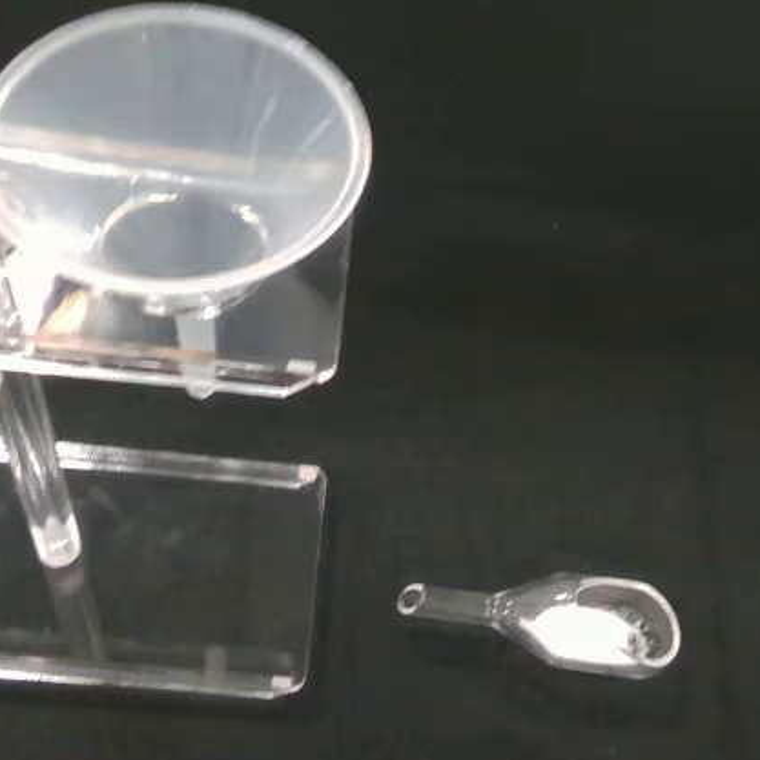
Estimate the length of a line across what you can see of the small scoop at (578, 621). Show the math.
Physical size ≈ 10.6 cm
Opposite edges: (400, 597), (678, 635)
Size in the image = √((678 − 400)² + (635 − 597)²) = 281 px
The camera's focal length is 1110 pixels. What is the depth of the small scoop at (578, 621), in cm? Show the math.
Distance from the camera = focal length × physical size ÷ size in the image = 1110 × 10.6 ÷ 281 = 41.9 cm
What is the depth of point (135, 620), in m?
0.419
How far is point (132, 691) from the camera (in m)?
0.404
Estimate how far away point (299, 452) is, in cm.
47.2
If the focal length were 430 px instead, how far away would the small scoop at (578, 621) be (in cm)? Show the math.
Distance from the camera = focal length × physical size ÷ size in the image = 430 × 10.6 ÷ 281 = 16.2 cm
